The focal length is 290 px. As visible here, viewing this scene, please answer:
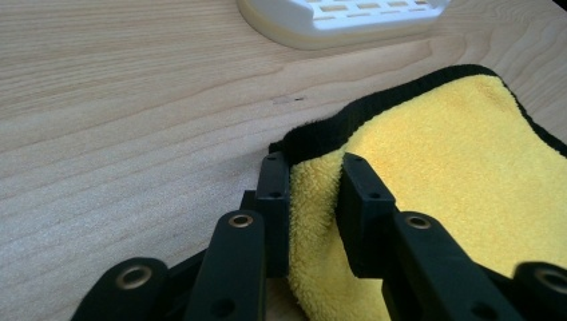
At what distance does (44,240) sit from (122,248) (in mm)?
21

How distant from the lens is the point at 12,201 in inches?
3.39

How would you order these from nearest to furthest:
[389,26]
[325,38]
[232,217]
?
[232,217], [325,38], [389,26]

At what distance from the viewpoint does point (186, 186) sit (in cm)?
10.4

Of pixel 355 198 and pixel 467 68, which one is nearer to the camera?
pixel 355 198

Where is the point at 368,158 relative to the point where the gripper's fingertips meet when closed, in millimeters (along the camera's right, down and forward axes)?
(23, -3, 3)

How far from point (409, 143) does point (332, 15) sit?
3.62 inches

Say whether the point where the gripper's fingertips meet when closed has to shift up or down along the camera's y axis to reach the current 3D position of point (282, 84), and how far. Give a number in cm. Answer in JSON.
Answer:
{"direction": "up", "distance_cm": 4.0}

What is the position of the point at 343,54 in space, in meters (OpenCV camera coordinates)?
(0.036, -0.065, 0.175)

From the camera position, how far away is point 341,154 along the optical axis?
0.098 meters

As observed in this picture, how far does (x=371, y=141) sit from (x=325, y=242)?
0.052 m

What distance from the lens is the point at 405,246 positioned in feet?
0.200

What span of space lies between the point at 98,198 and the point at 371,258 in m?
0.086

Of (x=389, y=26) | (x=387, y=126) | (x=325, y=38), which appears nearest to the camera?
(x=387, y=126)

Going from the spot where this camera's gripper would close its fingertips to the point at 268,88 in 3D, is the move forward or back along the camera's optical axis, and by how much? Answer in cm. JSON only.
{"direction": "forward", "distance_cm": 3.0}

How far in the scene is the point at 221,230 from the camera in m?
0.065

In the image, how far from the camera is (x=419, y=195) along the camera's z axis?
0.112m

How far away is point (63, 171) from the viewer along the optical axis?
0.310ft

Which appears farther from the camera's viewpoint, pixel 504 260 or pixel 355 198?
pixel 504 260

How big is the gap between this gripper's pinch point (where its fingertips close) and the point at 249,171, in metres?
0.024

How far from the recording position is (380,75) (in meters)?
0.176

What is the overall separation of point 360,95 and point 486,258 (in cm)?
9.6

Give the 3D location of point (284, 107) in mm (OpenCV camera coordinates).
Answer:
(0, -25, 138)

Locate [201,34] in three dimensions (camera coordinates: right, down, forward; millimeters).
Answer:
(-42, -65, 147)

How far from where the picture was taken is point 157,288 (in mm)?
53

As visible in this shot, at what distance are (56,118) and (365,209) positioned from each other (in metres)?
0.109

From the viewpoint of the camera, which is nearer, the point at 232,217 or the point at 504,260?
the point at 232,217
